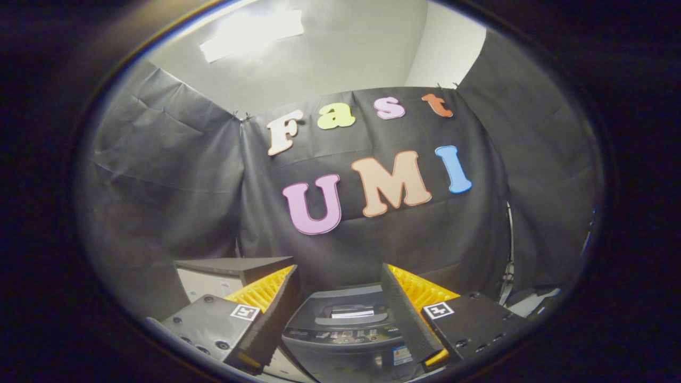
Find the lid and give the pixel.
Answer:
[346,311]

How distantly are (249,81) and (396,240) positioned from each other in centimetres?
251.0

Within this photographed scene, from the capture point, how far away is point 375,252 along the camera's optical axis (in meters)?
0.714

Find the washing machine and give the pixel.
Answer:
(346, 333)

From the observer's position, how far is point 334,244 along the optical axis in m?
0.742

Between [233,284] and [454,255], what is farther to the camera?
[454,255]

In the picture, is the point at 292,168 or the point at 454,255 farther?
the point at 292,168

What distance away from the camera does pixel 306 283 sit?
714 millimetres

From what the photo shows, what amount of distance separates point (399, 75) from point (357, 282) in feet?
9.457

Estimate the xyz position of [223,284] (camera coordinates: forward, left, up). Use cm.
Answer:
(31.3, 31.4, -25.2)

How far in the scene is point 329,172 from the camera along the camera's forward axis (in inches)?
32.81

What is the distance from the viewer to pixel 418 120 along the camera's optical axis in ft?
2.839

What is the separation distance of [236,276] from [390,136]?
0.938m

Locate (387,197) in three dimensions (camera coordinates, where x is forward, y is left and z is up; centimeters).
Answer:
(76.5, -19.3, 1.0)

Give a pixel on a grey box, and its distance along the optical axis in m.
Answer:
(223, 273), 0.320 m

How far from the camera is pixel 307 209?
796mm

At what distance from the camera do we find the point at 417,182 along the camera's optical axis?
76.4 centimetres

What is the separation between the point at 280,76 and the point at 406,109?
5.863 ft

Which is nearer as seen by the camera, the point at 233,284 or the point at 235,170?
the point at 233,284

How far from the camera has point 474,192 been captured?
70.1 cm
